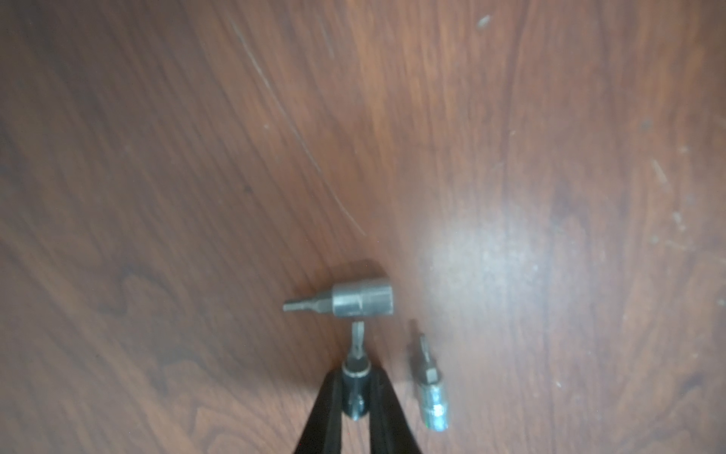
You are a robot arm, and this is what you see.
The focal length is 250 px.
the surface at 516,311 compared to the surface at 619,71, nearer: The surface at 619,71
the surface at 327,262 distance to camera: 0.081 metres
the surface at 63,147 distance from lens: 0.071 metres
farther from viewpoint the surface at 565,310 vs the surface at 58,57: The surface at 565,310
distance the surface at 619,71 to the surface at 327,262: 0.091 metres
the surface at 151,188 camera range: 0.074 metres
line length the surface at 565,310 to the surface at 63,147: 0.162 metres
